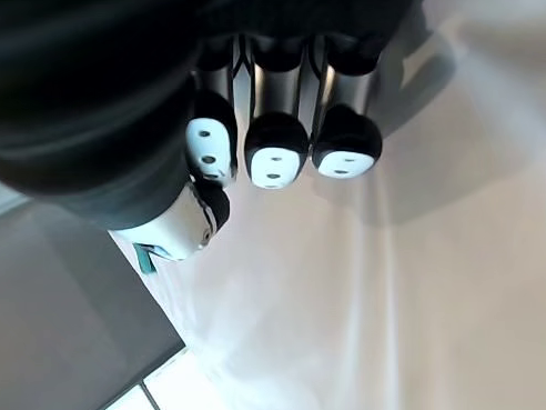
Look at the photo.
Prompt: Find the distance between point (435, 156) and the white duvet located at (435, 315). Answer in a sentence.
Response: The distance from point (435, 156) to the white duvet located at (435, 315) is 0.084 metres.

Prompt: Looking at this photo, what's the depth of point (77, 168)? Answer in a sentence.
Response: Point (77, 168) has a depth from the camera of 0.059 metres.

Prompt: Which has more distance from the camera: the white duvet located at (435, 315) or point (435, 156)? Answer in a sentence.
Response: Of point (435, 156) and the white duvet located at (435, 315), the camera is farther from the white duvet located at (435, 315).

Prompt: Roughly how far is point (200, 89) from point (452, 290) in the actual scene? Answer in a sentence.
Response: Point (452, 290) lies at a distance from point (200, 89) of about 0.140 metres.

Prompt: Tell me the distance from the camera to point (448, 143). Answer in a sentence.
Response: The distance between the lens and point (448, 143) is 0.131 metres.

Prompt: Depth of point (531, 402) from the viewer? Answer in a sentence.
Response: The photo places point (531, 402) at a depth of 0.154 metres.

Prompt: Next: point (3, 175) or point (452, 290), which is closer to the camera? Answer in a sentence.
Response: Weighing point (3, 175) against point (452, 290) for camera distance, the nearer is point (3, 175).

Prompt: In this photo, does point (200, 89) lie less than 0.2 metres from the point the shot was taken from? Yes or no?
Response: yes

